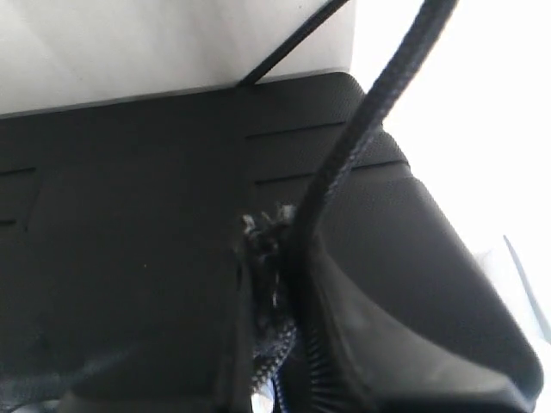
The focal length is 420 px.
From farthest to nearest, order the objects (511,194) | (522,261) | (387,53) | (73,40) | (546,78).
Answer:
(522,261) → (511,194) → (546,78) → (387,53) → (73,40)

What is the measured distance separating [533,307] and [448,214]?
0.26 meters

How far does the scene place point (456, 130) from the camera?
38.0cm

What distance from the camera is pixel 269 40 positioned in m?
0.24

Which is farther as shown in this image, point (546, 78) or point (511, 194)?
point (511, 194)

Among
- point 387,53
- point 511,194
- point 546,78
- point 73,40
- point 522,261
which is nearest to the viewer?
point 73,40

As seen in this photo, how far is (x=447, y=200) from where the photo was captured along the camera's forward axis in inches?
20.72

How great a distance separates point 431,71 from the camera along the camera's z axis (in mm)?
300

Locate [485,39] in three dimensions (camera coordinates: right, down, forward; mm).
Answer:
(139, -98, 282)

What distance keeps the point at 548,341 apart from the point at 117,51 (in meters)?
0.73

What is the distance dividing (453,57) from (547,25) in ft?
0.20

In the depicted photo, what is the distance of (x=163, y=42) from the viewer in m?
0.23

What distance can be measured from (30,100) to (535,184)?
0.56 metres

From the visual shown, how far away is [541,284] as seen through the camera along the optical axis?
64.2 centimetres

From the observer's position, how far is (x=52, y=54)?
22.4cm

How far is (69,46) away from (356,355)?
220 mm

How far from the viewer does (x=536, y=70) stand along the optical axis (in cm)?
32.7

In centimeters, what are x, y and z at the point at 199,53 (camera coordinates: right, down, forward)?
(-4.3, -7.6, 24.3)

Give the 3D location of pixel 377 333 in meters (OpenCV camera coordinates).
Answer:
(0.018, 0.025, 0.074)

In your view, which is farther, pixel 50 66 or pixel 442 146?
pixel 442 146

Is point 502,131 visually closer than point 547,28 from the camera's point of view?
No

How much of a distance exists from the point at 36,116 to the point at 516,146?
0.42m

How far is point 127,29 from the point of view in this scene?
22.0 centimetres
